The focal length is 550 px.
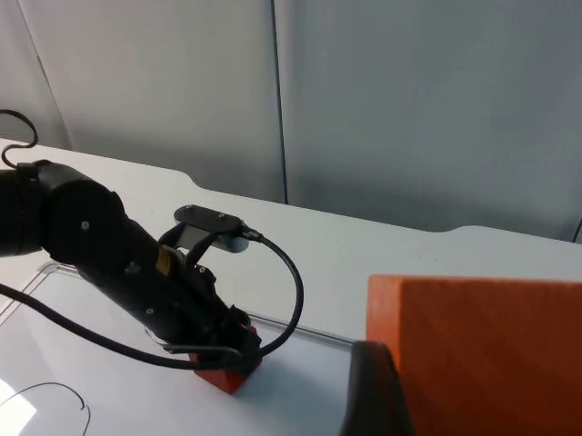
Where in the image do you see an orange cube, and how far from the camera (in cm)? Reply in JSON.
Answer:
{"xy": [482, 355], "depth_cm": 10.4}

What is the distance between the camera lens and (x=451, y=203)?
749 mm

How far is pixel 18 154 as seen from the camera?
891mm

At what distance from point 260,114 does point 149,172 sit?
7.97 inches

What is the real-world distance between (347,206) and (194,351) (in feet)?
1.359

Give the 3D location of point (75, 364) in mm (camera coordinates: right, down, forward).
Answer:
(-220, 135, 575)

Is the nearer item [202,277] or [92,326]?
[202,277]

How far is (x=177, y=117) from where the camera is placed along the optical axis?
0.823 meters

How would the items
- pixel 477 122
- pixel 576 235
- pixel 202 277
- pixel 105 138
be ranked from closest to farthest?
pixel 202 277
pixel 477 122
pixel 576 235
pixel 105 138

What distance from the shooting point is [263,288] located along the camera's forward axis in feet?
2.145

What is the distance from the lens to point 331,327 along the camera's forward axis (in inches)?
23.86

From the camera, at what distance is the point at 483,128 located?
66.2 centimetres

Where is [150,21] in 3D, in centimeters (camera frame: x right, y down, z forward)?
(-18.2, -27.8, 72.8)

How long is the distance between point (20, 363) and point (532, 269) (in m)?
0.583

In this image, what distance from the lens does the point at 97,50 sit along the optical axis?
2.605 feet

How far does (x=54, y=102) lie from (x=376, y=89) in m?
0.536

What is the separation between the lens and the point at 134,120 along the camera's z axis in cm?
86.1

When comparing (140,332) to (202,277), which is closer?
(202,277)
